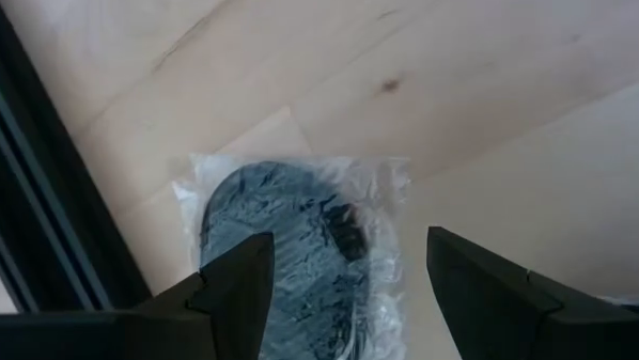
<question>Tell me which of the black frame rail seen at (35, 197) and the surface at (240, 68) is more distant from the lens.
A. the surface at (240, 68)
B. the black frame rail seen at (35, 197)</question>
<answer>B.</answer>
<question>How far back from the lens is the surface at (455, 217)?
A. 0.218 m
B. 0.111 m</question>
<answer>B.</answer>
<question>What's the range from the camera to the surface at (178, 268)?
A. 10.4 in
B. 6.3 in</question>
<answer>B.</answer>
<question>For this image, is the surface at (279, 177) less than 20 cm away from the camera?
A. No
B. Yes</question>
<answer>B.</answer>
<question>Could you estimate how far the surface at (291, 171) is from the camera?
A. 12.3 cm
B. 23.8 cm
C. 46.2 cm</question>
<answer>A.</answer>
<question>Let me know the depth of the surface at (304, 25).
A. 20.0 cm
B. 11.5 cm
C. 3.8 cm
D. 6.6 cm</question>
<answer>B.</answer>
